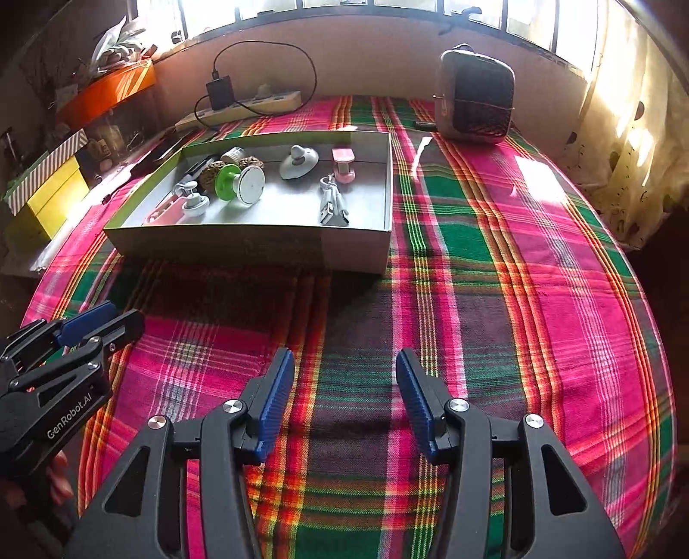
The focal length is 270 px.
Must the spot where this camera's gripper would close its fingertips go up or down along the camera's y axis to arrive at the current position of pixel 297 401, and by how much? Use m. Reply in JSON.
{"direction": "down", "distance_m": 0.018}

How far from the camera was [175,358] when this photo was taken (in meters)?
0.133

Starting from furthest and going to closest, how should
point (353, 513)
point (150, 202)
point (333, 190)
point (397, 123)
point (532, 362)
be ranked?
1. point (397, 123)
2. point (150, 202)
3. point (333, 190)
4. point (532, 362)
5. point (353, 513)

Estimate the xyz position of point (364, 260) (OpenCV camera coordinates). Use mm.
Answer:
(13, -16, 154)

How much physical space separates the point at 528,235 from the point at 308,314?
19.2 cm

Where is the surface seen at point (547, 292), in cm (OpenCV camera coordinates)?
(14.8, 0.3, 15.0)

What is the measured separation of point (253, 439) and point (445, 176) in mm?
263

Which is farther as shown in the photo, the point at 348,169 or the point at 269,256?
the point at 348,169

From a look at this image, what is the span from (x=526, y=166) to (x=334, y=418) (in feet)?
1.242

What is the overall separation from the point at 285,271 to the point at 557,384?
0.611ft

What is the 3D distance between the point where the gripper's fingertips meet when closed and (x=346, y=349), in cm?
0.9

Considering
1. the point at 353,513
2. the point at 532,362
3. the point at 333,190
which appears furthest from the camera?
the point at 333,190

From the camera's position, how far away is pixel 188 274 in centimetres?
17.0

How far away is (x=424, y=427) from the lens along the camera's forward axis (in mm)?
73

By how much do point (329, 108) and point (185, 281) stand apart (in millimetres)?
392

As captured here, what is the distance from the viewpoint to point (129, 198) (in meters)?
0.183

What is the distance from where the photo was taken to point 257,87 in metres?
0.439

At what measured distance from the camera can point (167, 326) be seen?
5.73 inches

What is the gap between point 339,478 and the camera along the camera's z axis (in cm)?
9.7

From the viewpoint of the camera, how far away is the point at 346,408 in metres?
0.117

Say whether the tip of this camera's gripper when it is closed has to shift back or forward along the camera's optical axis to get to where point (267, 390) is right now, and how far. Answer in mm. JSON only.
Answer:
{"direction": "back", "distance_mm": 43}

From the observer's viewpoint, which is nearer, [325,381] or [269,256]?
[325,381]

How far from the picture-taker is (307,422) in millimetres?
113

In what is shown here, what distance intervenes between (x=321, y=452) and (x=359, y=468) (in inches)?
0.75

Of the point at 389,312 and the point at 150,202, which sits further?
the point at 150,202

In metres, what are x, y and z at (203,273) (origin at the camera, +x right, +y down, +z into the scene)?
(-0.099, -0.011, 0.170)

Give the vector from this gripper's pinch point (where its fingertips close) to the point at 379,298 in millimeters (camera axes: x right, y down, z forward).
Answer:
(20, -31, 24)
